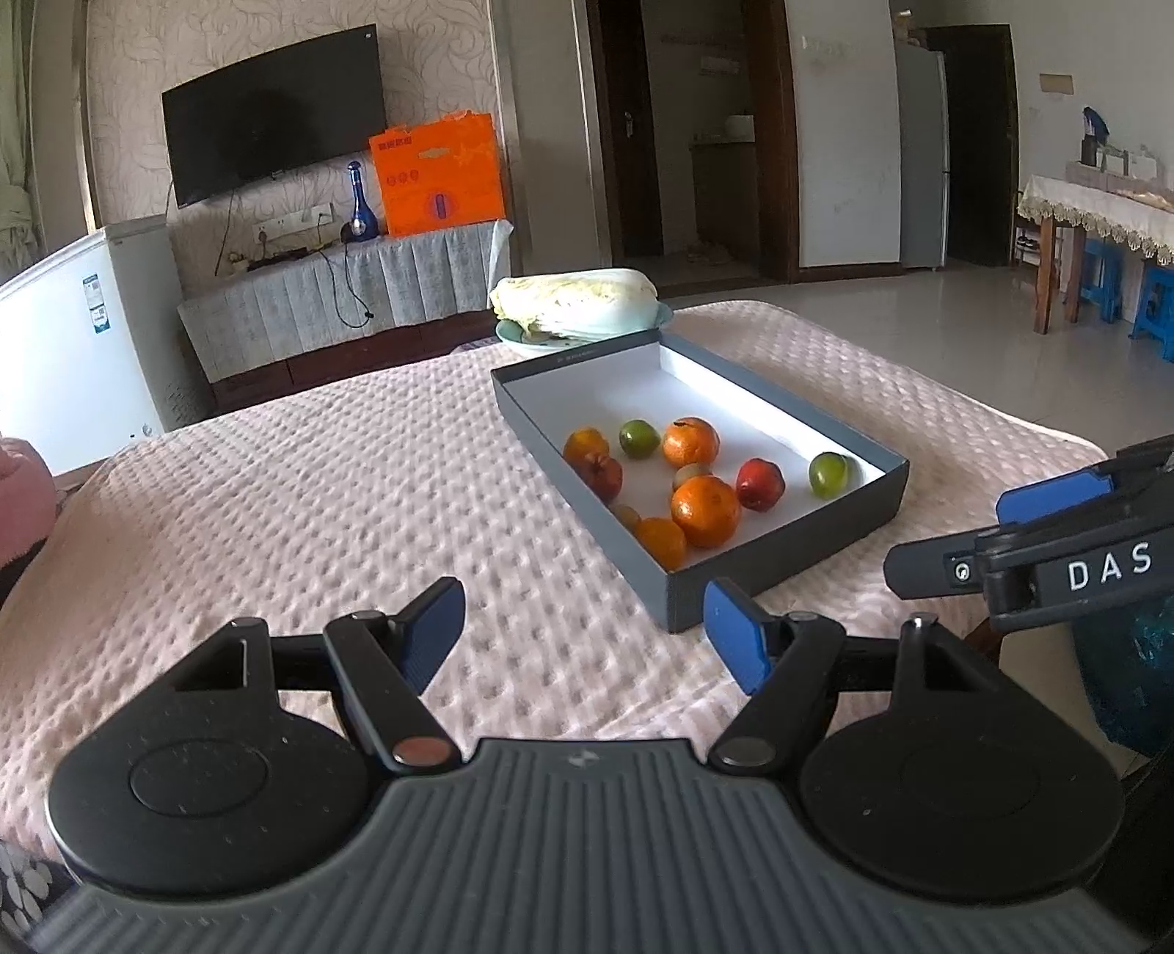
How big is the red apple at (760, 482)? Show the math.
Real span ≈ 3.1 cm
Edge pixels: (752, 509), (768, 461)
Span in pixels = sqrt((768 - 752)^2 + (509 - 461)^2) = 51 px
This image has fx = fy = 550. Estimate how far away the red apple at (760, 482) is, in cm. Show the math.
Distance = focal length * real span / span in pixels = 550 * 3.1 / 51 = 33.4 cm
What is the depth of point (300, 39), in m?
1.46
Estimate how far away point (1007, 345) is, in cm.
186.7
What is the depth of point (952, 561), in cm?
13.8
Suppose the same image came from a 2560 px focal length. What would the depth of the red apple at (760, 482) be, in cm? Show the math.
Distance = focal length * real span / span in pixels = 2560 * 3.1 / 51 = 155.6 cm
